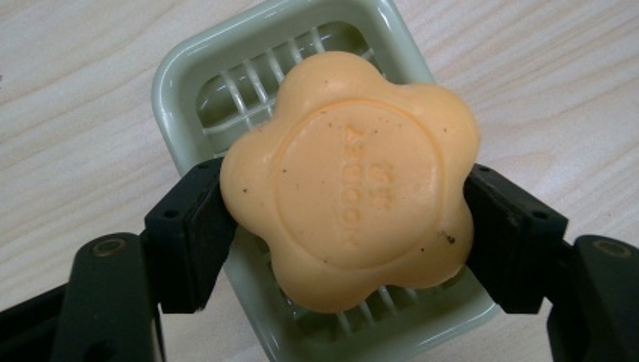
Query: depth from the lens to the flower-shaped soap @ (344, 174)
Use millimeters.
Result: roughly 74 mm
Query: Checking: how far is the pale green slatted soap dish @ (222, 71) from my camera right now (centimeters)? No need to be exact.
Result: roughly 11 cm
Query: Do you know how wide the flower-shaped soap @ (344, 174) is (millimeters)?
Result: roughly 59 mm
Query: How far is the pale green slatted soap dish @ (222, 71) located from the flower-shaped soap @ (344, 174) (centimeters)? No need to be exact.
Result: roughly 7 cm
